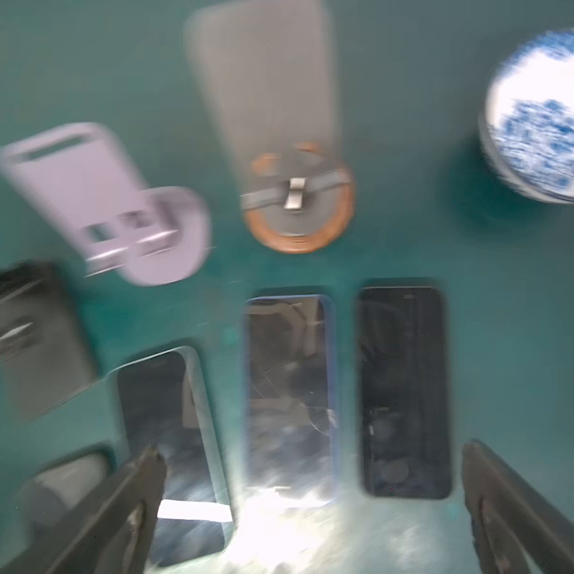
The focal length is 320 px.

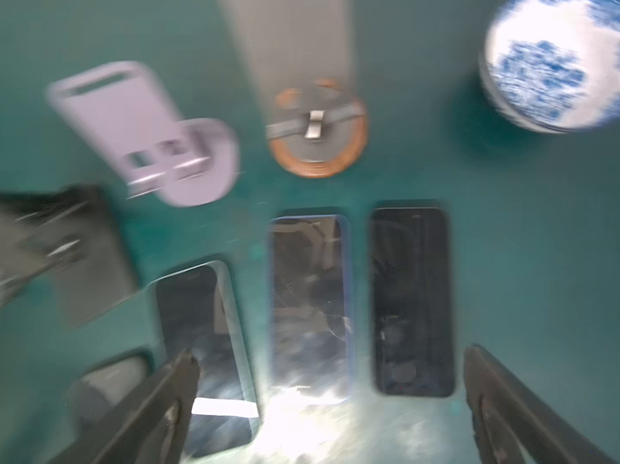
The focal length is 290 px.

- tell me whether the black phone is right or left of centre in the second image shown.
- Right
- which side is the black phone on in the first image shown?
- Right
